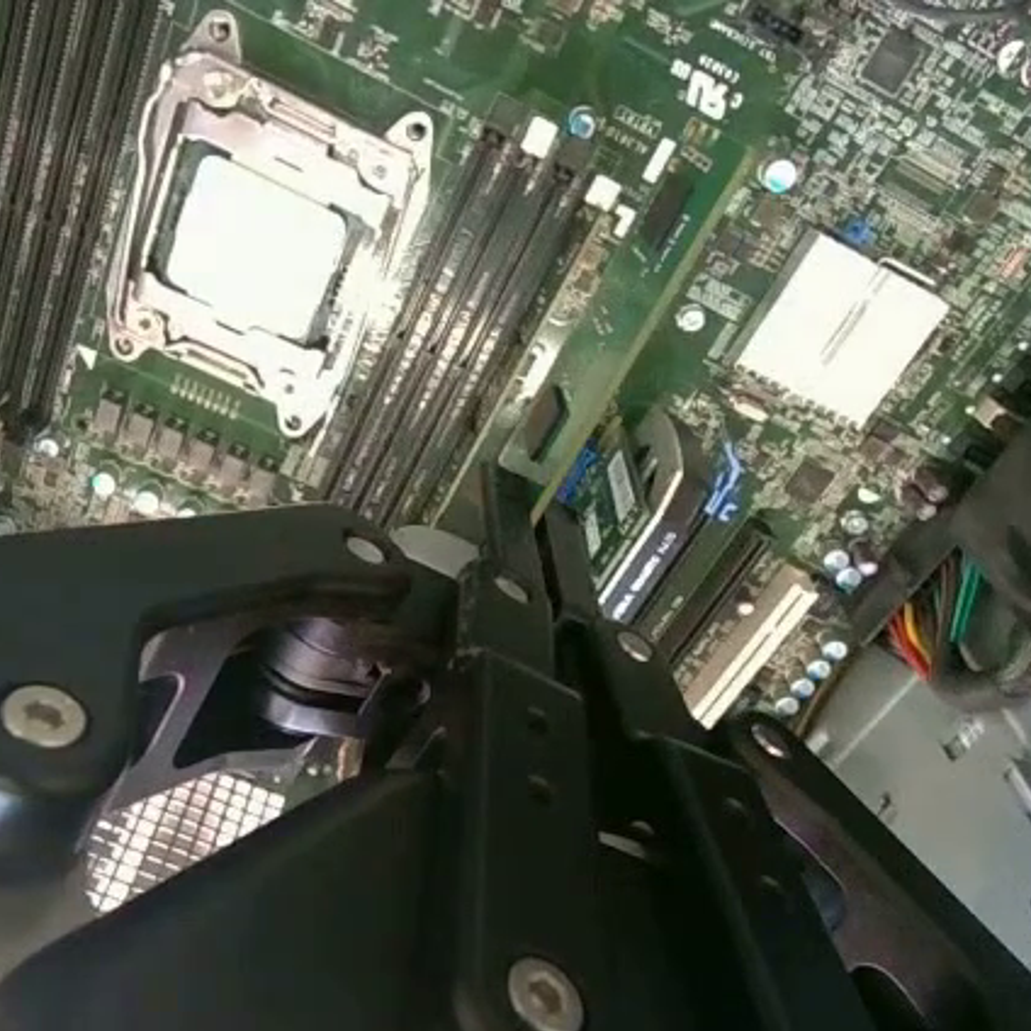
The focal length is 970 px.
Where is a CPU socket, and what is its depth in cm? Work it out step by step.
Pixel: (273, 217)
Edge pixels: (195, 363), (314, 105)
Size in pixels = sqrt((314 - 195)^2 + (363 - 105)^2) = 284 px
True size ≈ 8.1 cm
Distance = focal length * true size / size in pixels = 970 * 8.1 / 284 = 27.7 cm
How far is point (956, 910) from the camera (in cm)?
10.3
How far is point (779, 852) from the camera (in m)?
0.092
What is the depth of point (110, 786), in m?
0.073
